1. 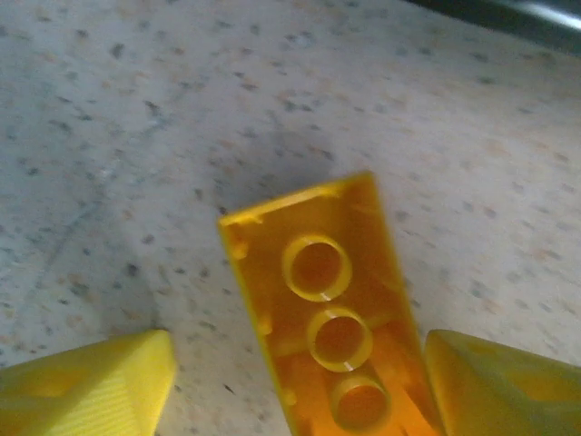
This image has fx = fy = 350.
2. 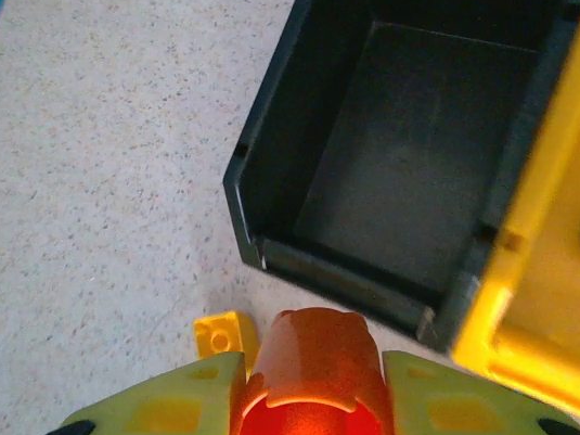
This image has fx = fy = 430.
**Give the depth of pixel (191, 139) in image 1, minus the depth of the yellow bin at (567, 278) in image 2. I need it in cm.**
-11.7 centimeters

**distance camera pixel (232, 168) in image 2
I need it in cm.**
19.9 centimeters

